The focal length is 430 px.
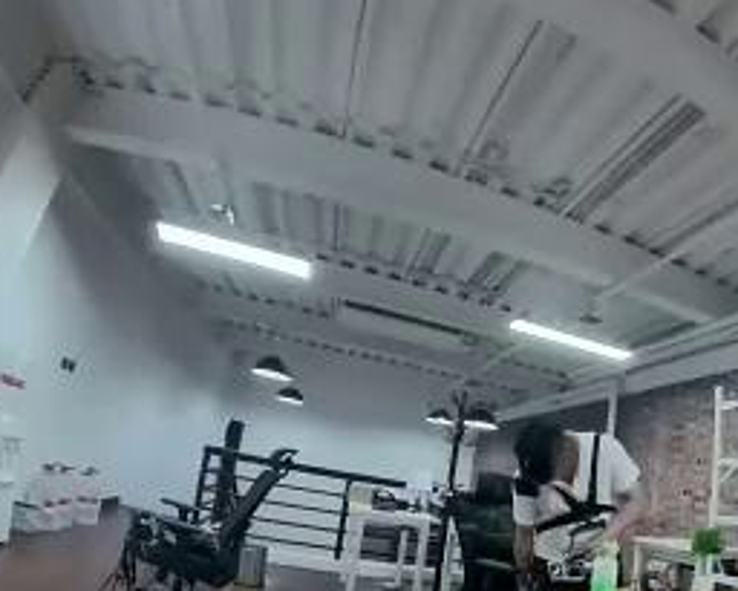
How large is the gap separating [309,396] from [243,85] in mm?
4252

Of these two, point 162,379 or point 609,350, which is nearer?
point 609,350

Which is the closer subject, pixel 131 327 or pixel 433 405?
pixel 131 327

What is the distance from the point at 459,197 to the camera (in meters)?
3.02

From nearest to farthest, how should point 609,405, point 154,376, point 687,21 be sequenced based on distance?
point 687,21, point 609,405, point 154,376

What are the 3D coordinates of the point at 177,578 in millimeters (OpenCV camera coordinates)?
(-1257, 1579, 2349)

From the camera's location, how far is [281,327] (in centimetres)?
628.1

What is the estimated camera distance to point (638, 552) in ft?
9.91

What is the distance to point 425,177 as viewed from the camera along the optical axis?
9.986 feet

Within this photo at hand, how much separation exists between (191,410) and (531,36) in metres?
6.59

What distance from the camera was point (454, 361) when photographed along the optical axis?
5.86 m

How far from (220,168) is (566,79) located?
220.2cm

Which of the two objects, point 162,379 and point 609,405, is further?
point 162,379

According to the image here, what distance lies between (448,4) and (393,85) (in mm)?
642

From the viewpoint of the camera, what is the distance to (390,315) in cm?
531.4

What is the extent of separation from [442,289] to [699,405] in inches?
123.01

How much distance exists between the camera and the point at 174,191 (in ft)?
14.24

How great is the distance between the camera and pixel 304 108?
2928mm

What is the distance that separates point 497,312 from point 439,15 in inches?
138.83

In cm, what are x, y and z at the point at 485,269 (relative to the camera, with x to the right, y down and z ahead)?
(112.3, -27.7, 423.2)

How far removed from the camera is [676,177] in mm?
2315

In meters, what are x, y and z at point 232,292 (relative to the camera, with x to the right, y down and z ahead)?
(-1.888, -0.062, 6.355)

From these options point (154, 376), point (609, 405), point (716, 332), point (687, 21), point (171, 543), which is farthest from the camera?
point (154, 376)
